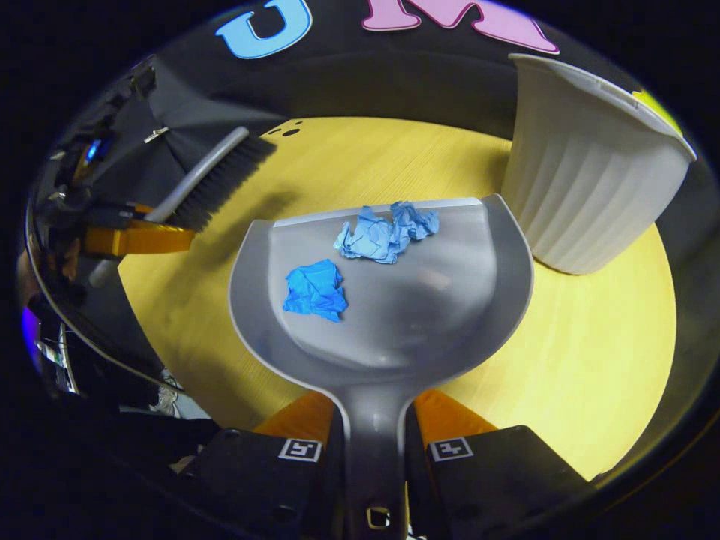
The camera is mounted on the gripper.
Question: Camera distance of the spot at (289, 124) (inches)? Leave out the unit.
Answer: 24.1

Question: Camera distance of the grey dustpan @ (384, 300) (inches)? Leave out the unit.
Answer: 6.7

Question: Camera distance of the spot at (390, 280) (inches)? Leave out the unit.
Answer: 6.9

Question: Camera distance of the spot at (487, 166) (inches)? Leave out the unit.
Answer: 12.6

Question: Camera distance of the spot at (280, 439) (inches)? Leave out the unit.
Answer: 2.5

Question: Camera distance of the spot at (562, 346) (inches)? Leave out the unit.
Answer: 6.0

